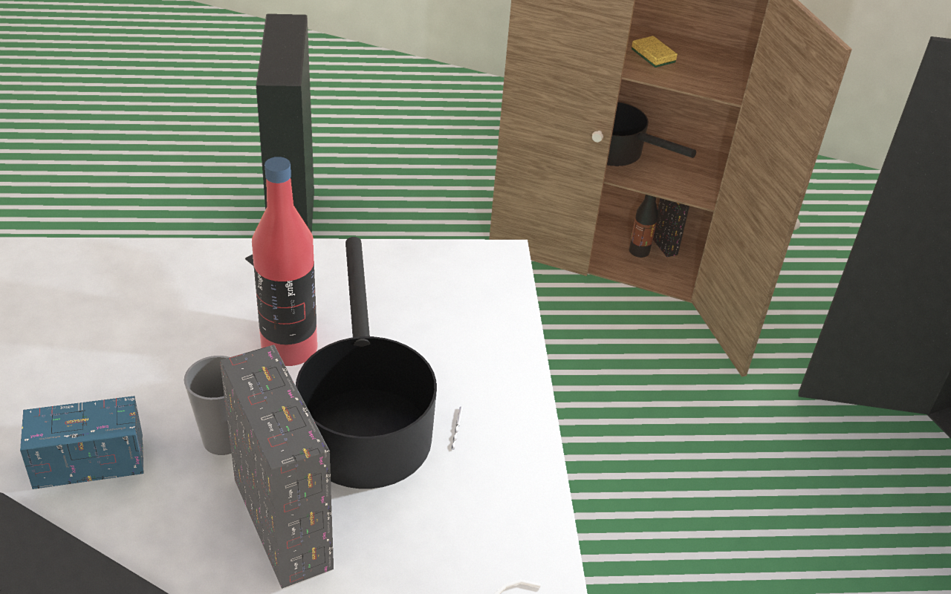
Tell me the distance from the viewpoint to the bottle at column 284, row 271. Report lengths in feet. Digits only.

4.5

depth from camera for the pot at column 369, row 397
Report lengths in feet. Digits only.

4.7

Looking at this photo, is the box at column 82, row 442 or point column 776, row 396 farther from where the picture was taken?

point column 776, row 396

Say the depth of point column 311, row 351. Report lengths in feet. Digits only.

4.9

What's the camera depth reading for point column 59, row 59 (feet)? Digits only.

12.3

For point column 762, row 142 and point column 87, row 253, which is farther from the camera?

point column 762, row 142

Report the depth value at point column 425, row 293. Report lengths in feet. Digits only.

5.3

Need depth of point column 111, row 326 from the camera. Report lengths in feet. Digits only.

5.0

